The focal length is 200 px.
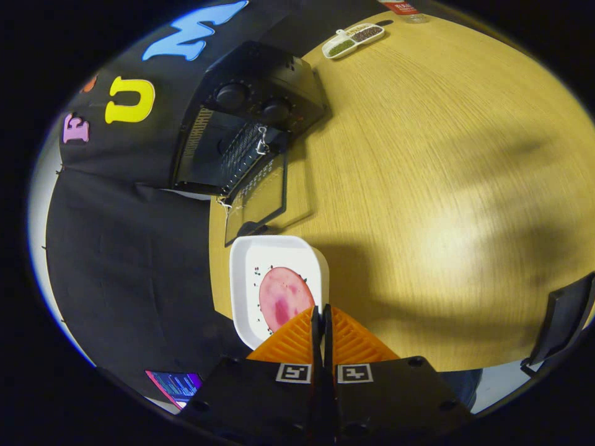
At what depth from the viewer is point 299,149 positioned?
1.008ft

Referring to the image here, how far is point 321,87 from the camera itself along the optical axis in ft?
0.902

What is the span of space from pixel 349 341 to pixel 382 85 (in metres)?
0.300

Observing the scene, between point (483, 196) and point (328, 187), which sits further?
point (328, 187)

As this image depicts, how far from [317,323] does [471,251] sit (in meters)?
0.134

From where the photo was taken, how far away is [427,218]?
0.496 feet

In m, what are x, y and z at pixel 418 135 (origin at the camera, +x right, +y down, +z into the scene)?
(0.112, -0.100, 0.154)

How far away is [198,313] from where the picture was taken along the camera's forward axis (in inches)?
33.98

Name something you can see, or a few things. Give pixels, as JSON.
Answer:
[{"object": "oven", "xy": [247, 124]}]

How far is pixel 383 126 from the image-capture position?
7.33 inches

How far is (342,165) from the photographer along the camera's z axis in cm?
23.6

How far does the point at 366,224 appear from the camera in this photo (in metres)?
0.206

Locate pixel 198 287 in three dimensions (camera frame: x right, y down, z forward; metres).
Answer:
(-0.525, 0.367, 0.919)

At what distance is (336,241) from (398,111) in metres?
0.191

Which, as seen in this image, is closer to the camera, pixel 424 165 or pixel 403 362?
pixel 403 362

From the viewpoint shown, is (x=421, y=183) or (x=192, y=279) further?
(x=192, y=279)

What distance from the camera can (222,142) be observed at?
496 millimetres

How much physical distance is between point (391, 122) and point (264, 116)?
15.9cm
